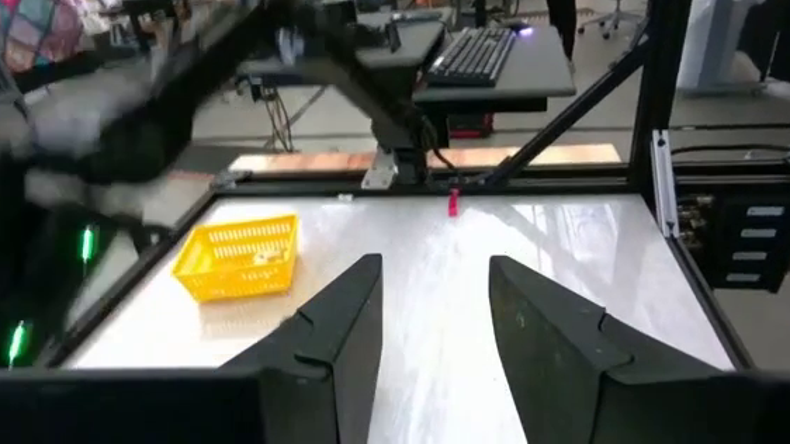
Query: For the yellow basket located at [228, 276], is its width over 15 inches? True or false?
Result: False
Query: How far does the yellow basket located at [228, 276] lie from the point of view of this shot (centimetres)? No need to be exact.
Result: Depth: 57 centimetres.
